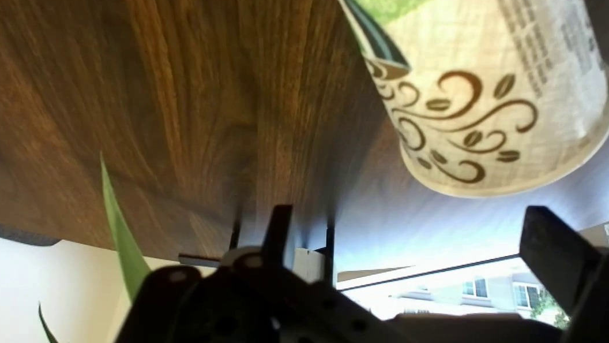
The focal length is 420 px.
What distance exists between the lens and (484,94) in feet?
0.426

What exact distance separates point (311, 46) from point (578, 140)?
0.130m

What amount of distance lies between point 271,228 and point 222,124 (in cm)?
16.1

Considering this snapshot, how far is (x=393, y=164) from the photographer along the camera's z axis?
30.3 cm

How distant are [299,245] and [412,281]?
0.638 m

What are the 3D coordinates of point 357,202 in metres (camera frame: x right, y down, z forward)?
(0.046, 0.027, 0.360)

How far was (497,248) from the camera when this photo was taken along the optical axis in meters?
0.417

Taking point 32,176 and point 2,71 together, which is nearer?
point 2,71

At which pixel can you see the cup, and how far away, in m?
(473, 74), 0.126 m

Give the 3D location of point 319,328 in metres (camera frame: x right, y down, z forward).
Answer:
(0.003, 0.031, 0.084)

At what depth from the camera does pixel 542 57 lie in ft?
0.406

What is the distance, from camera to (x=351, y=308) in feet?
0.291

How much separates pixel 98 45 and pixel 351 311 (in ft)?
0.697

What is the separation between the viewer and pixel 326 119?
26.8cm

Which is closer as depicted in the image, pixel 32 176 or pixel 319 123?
pixel 319 123

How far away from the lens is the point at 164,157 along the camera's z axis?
32.5 cm

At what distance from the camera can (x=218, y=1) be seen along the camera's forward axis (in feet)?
0.659

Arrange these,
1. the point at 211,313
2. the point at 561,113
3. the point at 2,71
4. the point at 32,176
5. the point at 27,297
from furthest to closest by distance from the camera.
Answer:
the point at 27,297
the point at 32,176
the point at 2,71
the point at 561,113
the point at 211,313
